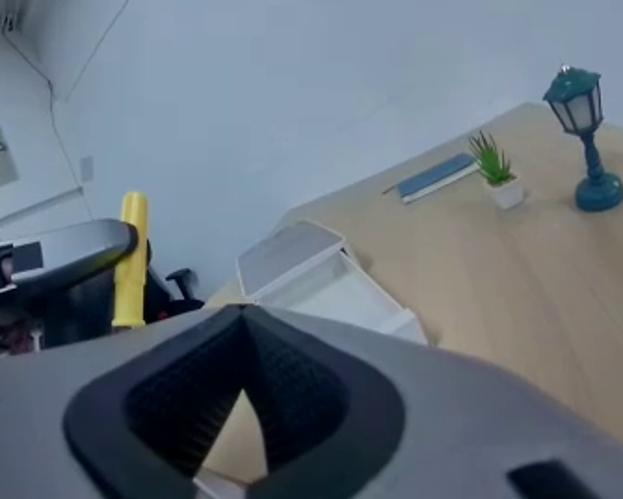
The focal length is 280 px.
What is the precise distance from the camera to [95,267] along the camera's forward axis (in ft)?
0.45

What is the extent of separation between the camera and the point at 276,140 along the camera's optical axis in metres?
1.08

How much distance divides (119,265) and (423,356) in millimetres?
163

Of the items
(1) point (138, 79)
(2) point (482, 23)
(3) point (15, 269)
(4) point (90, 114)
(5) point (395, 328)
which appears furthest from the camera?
(4) point (90, 114)

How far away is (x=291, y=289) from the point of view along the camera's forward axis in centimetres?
49.8

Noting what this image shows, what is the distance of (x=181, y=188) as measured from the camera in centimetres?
135.3

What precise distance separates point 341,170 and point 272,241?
533 mm

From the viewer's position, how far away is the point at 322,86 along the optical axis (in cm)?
92.8

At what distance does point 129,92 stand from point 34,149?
933 millimetres

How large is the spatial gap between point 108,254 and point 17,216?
6.460 ft

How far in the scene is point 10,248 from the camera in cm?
11.3

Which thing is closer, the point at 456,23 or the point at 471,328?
the point at 471,328

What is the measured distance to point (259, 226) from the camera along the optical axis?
52.02 inches

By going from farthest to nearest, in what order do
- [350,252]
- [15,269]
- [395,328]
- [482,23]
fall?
[482,23]
[350,252]
[395,328]
[15,269]

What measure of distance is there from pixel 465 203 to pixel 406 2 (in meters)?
0.72

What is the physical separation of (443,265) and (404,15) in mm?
838

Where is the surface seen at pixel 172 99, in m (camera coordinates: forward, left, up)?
(1.102, 0.660, 0.710)

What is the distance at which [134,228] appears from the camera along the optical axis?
15.7 cm

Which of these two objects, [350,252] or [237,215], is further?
[237,215]

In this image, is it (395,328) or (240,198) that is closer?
(395,328)

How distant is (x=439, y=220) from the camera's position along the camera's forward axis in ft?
1.83

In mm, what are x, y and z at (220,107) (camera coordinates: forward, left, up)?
(1064, 383, 613)

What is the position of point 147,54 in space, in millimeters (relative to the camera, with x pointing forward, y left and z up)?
(1005, 791, 949)
